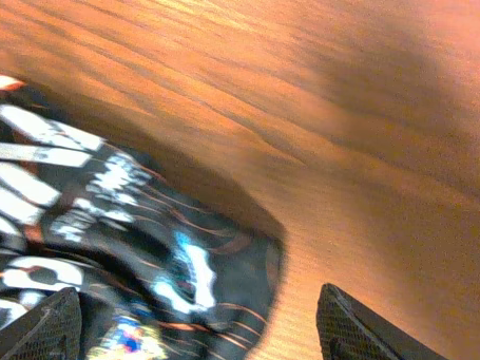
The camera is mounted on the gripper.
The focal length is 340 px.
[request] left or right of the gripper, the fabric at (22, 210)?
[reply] left
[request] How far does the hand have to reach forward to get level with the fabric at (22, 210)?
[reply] about 9.3 cm
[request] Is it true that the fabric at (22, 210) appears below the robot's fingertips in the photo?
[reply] no
